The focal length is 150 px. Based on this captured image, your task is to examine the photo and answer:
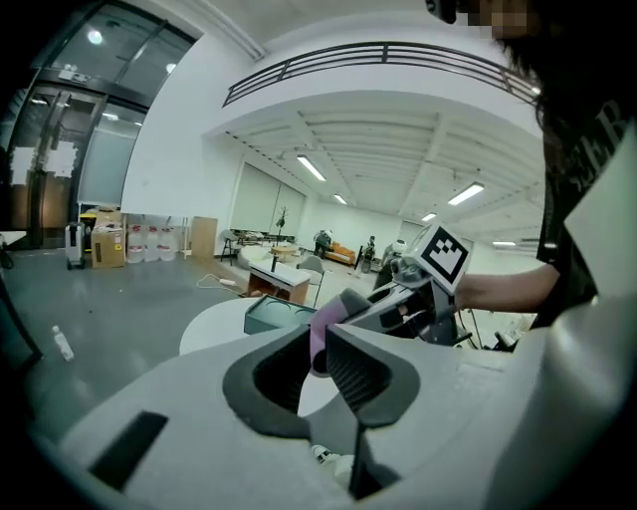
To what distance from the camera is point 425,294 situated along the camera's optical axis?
0.155 meters

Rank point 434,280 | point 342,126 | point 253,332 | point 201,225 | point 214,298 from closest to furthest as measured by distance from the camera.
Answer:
point 434,280
point 253,332
point 214,298
point 342,126
point 201,225

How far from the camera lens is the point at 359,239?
4.929m

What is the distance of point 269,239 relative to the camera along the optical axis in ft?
15.234

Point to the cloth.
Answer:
[324,324]

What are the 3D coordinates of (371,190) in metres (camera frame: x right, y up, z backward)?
(1.660, 1.887, -4.308)

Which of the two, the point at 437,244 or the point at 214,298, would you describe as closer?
the point at 437,244

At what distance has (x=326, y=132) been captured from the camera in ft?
6.934

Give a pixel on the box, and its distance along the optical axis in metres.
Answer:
(274, 315), 0.431 metres

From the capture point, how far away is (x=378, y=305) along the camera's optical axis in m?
0.175

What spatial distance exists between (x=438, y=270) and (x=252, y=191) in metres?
4.502

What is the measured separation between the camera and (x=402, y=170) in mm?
2616

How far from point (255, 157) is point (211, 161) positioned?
1.267m

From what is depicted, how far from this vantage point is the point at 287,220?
16.631 ft

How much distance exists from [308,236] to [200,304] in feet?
13.572

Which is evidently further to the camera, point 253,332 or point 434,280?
point 253,332

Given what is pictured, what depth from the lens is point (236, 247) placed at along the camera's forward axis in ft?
11.289

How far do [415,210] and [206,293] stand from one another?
18.480ft

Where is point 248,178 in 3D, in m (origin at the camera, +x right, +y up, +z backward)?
(-1.847, 1.948, -3.574)
